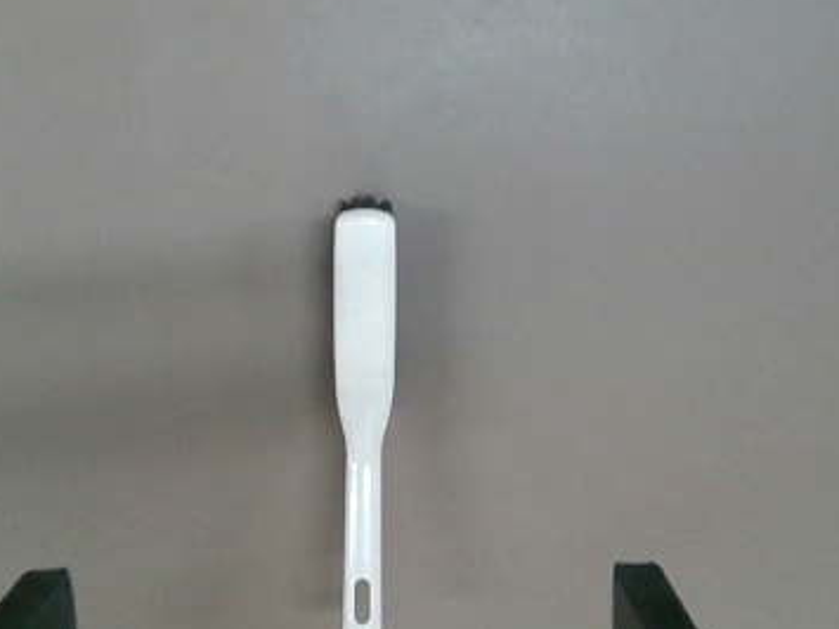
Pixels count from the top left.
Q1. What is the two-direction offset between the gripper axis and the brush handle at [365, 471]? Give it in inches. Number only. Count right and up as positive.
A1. [-0.5, -5.3]

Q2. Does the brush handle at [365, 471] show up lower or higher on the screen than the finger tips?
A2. higher

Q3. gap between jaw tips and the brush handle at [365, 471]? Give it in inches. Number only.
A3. 17.4

